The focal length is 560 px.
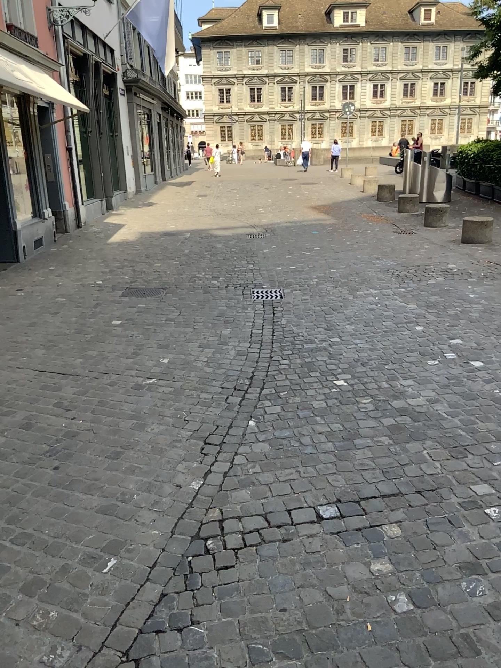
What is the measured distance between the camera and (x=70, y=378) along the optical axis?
4109 millimetres

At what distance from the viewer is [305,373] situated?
4152 millimetres

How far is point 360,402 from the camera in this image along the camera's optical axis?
3.62m

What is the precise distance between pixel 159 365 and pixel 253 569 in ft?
7.87

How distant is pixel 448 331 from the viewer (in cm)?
486

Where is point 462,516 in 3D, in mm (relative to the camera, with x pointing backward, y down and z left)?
(-2404, 822, -919)

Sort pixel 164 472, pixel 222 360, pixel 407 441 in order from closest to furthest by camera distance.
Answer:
pixel 164 472, pixel 407 441, pixel 222 360

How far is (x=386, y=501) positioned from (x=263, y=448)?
791 millimetres

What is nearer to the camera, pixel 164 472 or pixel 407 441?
pixel 164 472

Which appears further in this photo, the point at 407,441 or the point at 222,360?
the point at 222,360

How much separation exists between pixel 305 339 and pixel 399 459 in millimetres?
2064

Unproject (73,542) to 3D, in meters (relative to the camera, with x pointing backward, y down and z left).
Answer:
(-2.36, 0.92, 0.75)

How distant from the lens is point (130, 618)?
1980 mm

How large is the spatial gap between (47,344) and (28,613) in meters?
3.17

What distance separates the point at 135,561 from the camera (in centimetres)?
226

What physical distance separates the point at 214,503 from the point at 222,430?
0.75 meters

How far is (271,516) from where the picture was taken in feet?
8.23

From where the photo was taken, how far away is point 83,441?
3205 millimetres

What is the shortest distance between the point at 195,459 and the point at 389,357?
6.44ft

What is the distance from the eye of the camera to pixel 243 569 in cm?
218

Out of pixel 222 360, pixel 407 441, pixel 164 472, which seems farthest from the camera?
pixel 222 360

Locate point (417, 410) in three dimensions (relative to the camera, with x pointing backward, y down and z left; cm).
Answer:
(-345, 52, -104)
